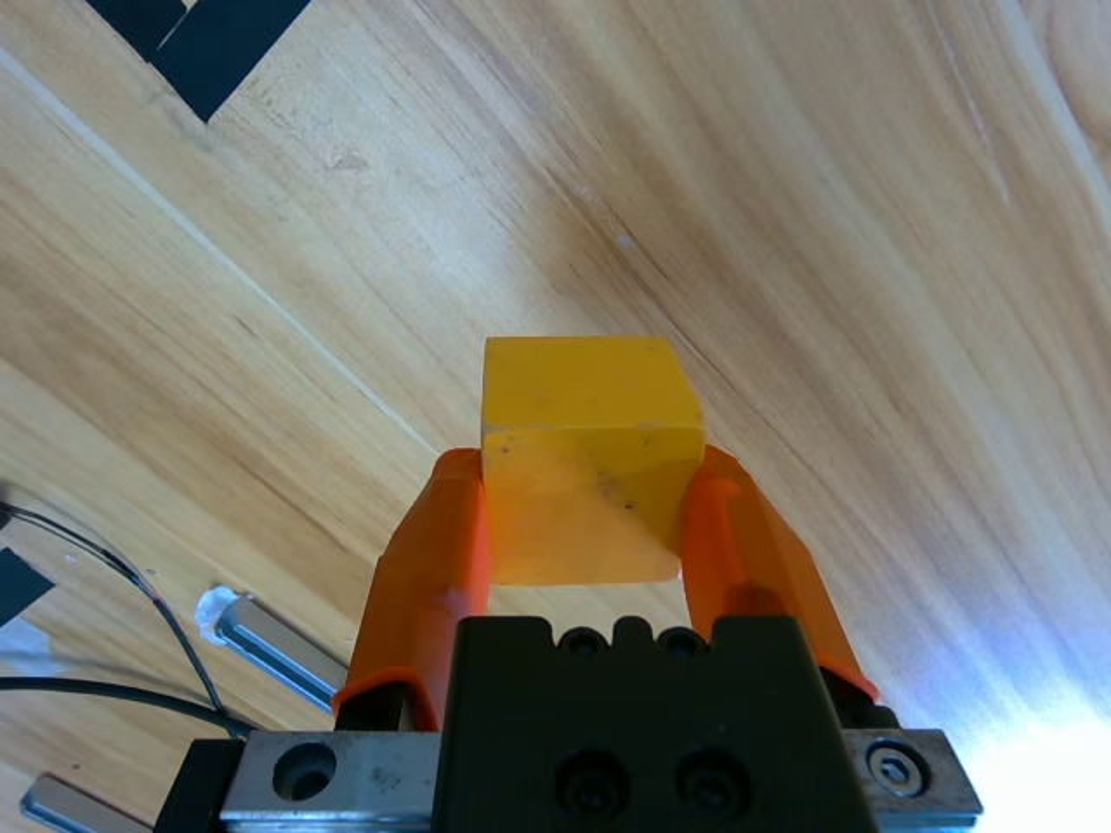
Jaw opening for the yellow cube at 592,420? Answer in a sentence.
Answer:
To fit around the yellow cube at 592,420, the fingers should spread 4.1 cm.
